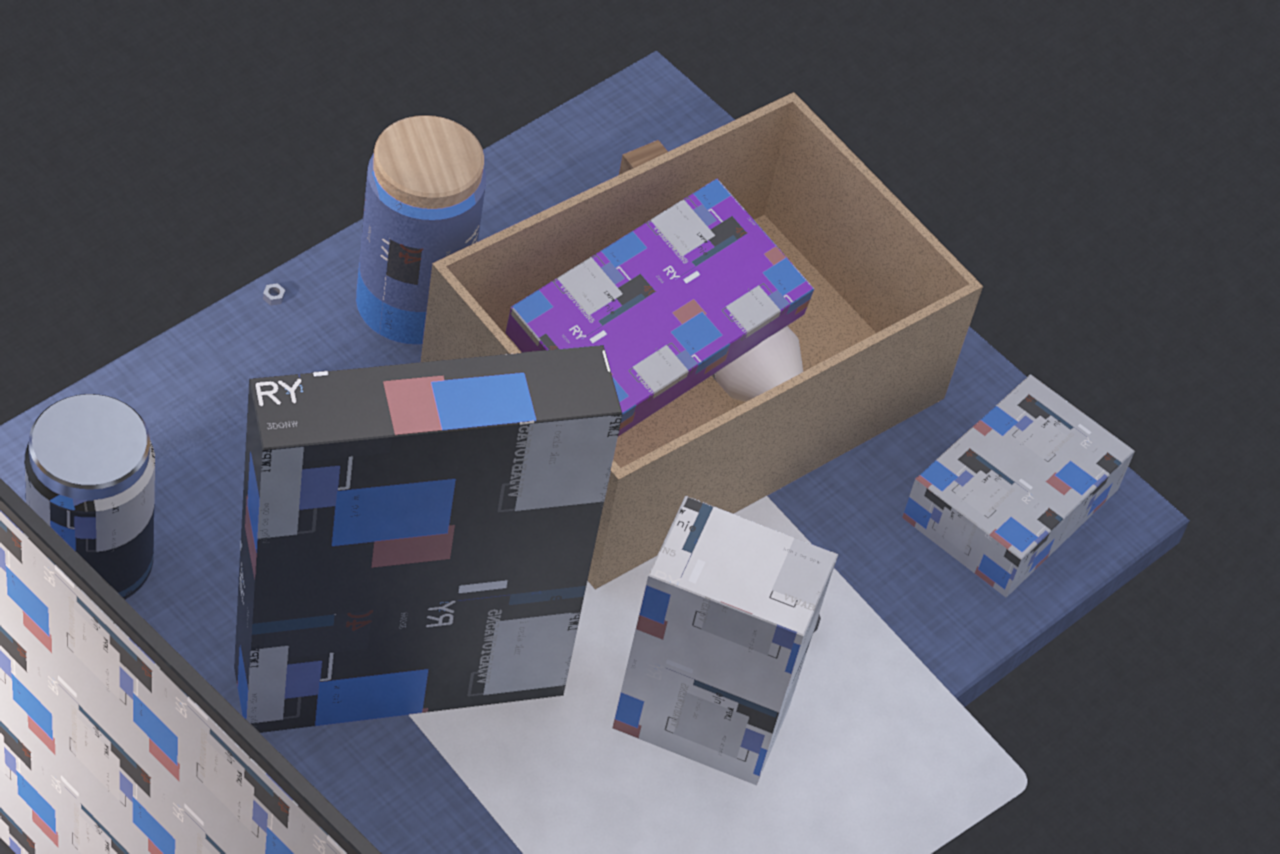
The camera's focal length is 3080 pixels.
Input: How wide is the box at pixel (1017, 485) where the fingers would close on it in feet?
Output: 0.3 feet.
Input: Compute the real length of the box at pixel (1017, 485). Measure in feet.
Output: 0.4 feet.
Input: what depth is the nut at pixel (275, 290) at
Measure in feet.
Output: 6.9 feet.
